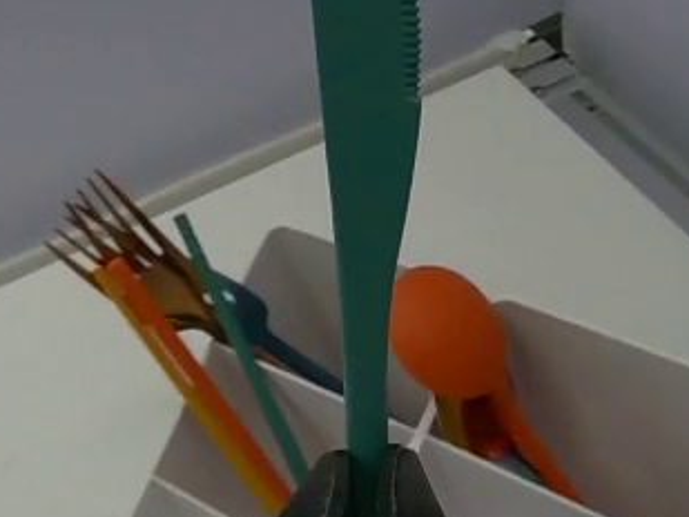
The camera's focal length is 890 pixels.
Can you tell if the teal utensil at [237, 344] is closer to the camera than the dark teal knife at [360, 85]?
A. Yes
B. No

B

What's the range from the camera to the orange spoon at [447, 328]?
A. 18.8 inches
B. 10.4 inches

B

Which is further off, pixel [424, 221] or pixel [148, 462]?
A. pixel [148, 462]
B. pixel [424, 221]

B

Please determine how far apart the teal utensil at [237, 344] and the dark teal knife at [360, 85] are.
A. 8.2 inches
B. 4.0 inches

A

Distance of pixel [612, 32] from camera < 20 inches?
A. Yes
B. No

B

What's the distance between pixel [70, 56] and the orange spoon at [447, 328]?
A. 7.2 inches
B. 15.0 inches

B

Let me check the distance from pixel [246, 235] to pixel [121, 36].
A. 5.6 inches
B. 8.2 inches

A

